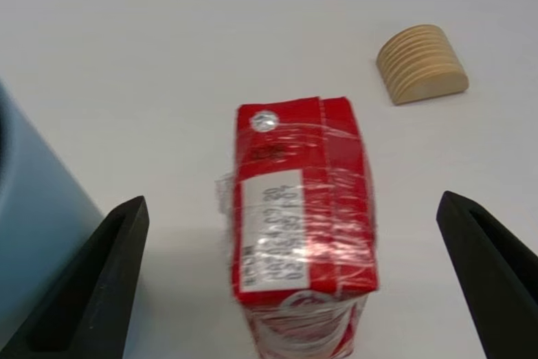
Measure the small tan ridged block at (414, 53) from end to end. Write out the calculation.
Actual size ≈ 3.6 cm
Edge pixels: (405, 29), (432, 97)
Apparent size = √((432 − 405)² + (97 − 29)²) = 73 px
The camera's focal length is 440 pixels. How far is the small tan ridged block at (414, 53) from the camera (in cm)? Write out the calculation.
Distance from the camera = focal length × actual size ÷ apparent size = 440 × 3.6 ÷ 73 = 21.7 cm
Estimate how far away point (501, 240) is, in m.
0.099
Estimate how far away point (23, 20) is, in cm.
25.4
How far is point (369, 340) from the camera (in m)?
0.170
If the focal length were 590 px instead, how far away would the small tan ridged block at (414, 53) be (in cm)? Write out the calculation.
Distance from the camera = focal length × actual size ÷ apparent size = 590 × 3.6 ÷ 73 = 29.1 cm
